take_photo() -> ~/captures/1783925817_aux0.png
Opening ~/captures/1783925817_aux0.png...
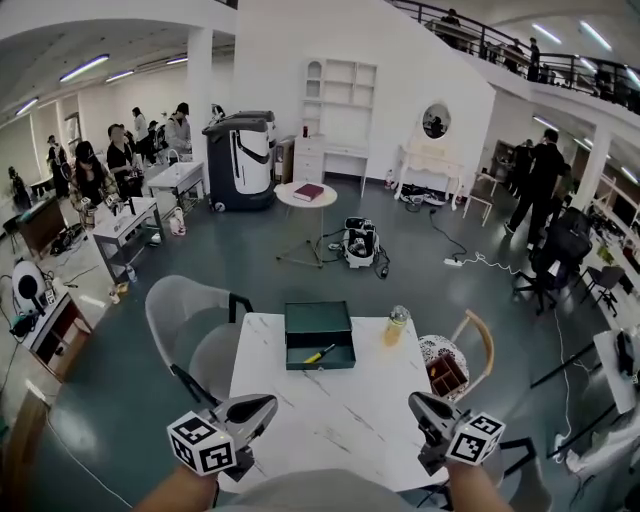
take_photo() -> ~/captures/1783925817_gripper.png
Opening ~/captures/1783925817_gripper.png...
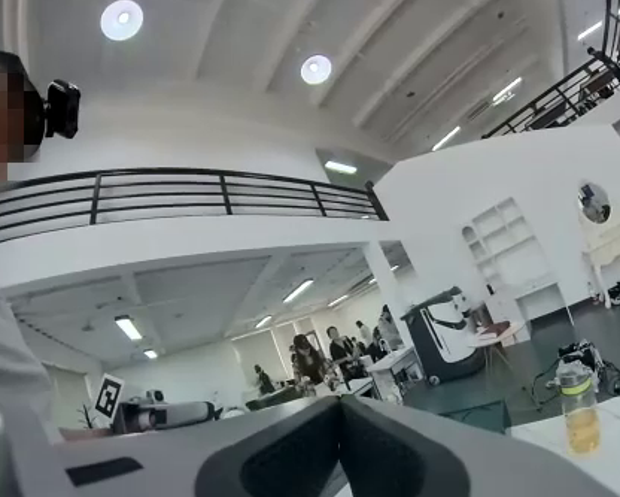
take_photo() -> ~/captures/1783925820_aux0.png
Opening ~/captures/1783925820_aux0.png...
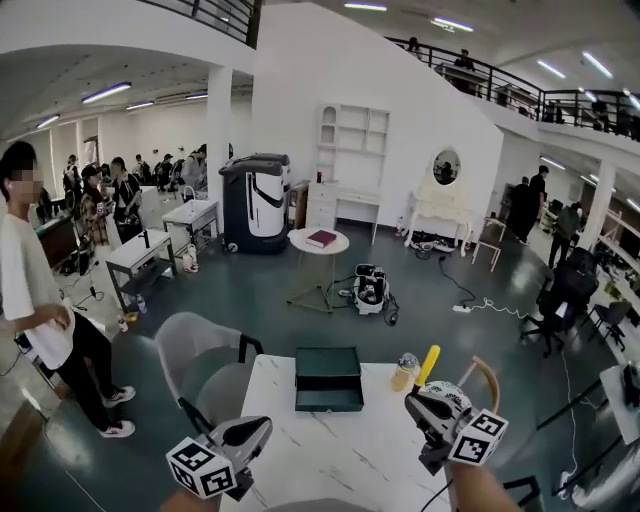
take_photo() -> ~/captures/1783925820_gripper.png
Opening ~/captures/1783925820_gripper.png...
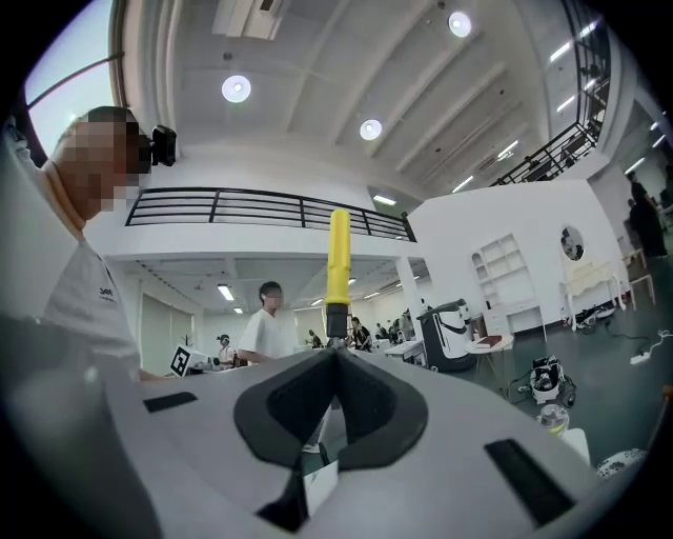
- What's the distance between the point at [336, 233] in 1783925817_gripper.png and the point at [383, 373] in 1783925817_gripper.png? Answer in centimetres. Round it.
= 206
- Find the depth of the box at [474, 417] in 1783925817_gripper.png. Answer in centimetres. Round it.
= 36
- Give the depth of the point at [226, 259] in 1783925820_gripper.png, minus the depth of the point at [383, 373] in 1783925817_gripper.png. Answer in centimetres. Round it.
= -53
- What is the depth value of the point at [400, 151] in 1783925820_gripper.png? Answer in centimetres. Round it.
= 455
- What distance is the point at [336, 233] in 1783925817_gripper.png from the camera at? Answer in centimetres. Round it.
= 319
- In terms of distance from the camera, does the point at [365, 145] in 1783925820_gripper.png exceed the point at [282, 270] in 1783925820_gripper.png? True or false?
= True
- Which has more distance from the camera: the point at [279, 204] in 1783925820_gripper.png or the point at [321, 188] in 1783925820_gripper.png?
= point at [321, 188] in 1783925820_gripper.png
